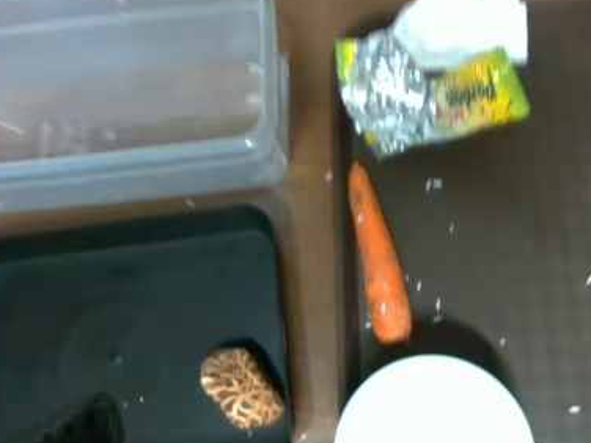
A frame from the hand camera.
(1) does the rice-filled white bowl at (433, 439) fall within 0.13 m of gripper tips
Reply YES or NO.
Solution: NO
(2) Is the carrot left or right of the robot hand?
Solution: right
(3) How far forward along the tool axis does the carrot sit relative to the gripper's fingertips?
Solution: approximately 0.238 m
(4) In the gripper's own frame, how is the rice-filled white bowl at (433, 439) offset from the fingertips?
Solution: 0.047 m to the right; 0.198 m down; 0.173 m forward
